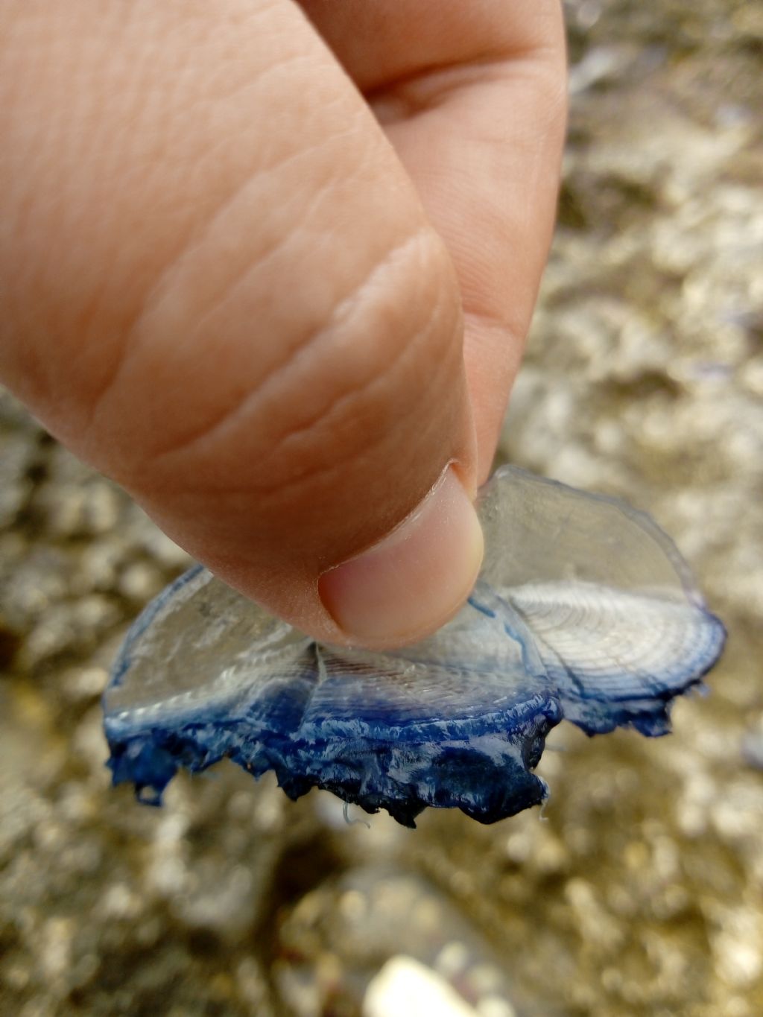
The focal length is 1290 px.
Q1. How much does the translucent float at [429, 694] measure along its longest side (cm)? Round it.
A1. I'd guess 4 centimeters.

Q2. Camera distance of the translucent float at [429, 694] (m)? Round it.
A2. Roughly 0.07 meters from the viewpoint.

